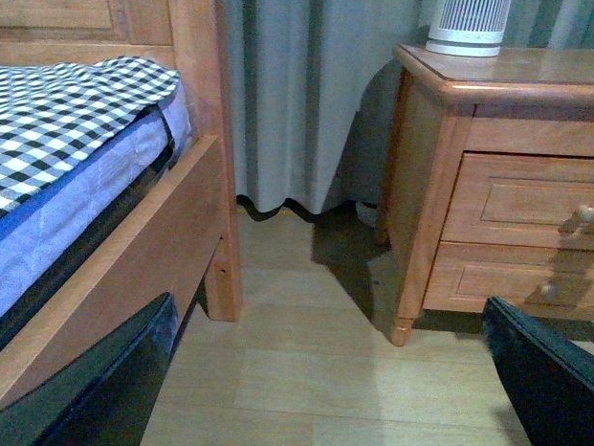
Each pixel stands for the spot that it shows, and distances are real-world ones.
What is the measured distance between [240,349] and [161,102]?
0.456 metres

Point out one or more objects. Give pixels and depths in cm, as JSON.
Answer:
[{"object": "large white ribbed cylinder", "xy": [472, 23], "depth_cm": 62.8}, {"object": "checked sheet", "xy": [63, 120], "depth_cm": 31.1}, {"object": "nightstand", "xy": [438, 157], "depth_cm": 50.3}]

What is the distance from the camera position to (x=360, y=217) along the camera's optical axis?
1110mm

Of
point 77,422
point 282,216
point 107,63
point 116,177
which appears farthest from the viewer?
point 282,216

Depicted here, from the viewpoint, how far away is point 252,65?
2.885ft

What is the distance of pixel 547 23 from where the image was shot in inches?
31.31

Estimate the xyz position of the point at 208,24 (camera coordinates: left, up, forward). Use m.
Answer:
(0.110, 0.246, 0.474)

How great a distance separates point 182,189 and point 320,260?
1.811 ft

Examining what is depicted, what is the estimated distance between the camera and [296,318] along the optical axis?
0.768 m

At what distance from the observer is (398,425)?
0.584m

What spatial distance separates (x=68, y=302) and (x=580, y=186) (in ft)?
1.971

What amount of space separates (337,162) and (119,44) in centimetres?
61.6

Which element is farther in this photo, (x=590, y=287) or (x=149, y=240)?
(x=590, y=287)

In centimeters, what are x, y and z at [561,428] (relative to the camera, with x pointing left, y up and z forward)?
(-5.2, -4.1, 7.5)

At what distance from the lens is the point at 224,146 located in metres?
0.571

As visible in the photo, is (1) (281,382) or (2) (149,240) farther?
(1) (281,382)

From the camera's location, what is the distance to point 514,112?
47.1 centimetres

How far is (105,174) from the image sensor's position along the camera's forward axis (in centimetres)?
33.0
